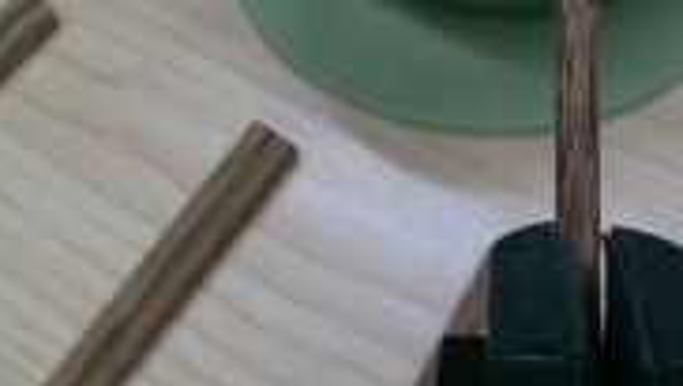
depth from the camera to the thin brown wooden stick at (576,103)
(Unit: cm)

~12 centimetres

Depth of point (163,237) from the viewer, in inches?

~8 inches

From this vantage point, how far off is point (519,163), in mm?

~213 millimetres

